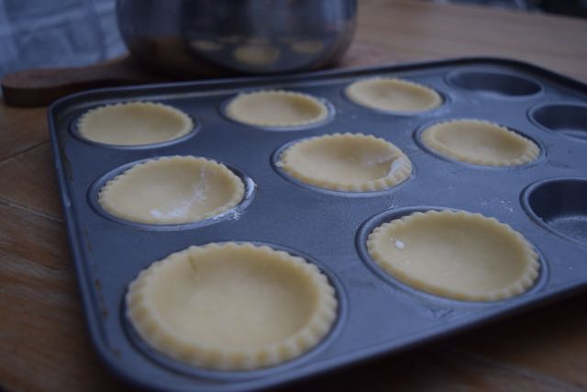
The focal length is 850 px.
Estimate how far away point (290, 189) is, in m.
0.360
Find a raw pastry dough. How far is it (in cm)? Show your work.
Location: (231, 307)
Endpoints: (127, 303), (336, 307)
Apparent size = √((336 - 127)² + (307 - 303)²) = 209 px
Real size ≈ 7.1 cm
Distance from the camera = focal length × real size / apparent size = 850 × 7.1 / 209 = 28.9 cm
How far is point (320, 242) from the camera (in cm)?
32.3
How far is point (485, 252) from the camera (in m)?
0.334
